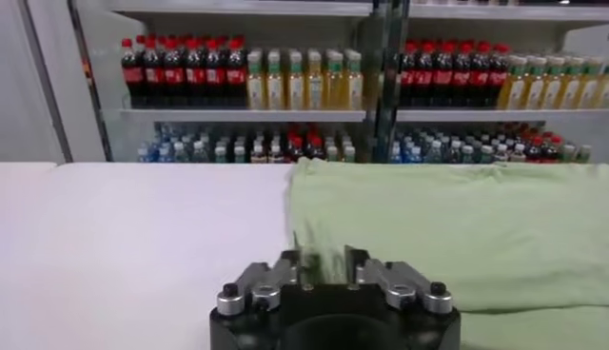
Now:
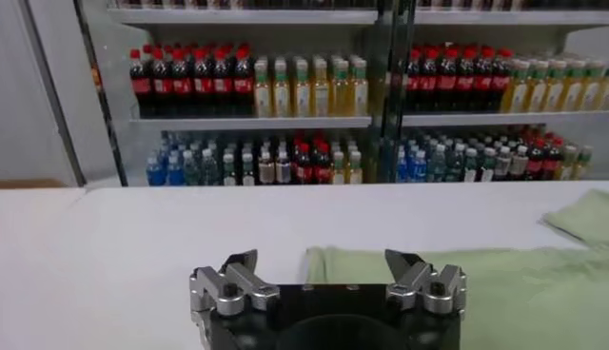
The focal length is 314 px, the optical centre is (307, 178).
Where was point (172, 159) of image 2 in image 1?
[163, 151]
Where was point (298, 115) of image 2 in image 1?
[291, 108]
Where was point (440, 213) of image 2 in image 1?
[423, 194]
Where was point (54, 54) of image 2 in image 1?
[49, 45]
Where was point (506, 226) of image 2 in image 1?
[492, 208]
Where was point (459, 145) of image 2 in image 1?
[455, 142]
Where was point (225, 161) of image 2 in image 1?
[217, 153]
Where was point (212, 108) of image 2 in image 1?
[204, 100]
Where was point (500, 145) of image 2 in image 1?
[497, 143]
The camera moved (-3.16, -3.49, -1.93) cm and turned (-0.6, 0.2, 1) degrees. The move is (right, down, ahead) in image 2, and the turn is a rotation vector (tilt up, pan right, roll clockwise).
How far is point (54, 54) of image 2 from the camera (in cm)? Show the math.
In image 1: (49, 45)
Lens distortion: small
With the camera's turn undone = (49, 45) rotated by (0.6, -0.2, -1) degrees = (44, 45)
Parallax in x = 44 - 54 = -10 px
Pixels from centre = 44 - 307 = -263 px
Depth = (focal length * move right - pixels from centre * move ahead) / parallax = (314 * (-3.16) - (-263) * (-1.93)) / (-10) = (-992.24 - 507.59) / (-10) = -1499.83 / (-10) = 150.0 cm
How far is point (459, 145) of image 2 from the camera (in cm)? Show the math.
In image 1: (455, 142)
Lens distortion: small
With the camera's turn undone = (455, 142) rotated by (0.6, -0.2, -1) degrees = (453, 136)
Parallax in y = 136 - 145 = -9 px, too small to triangulate
Depth ≈ 127.1 cm
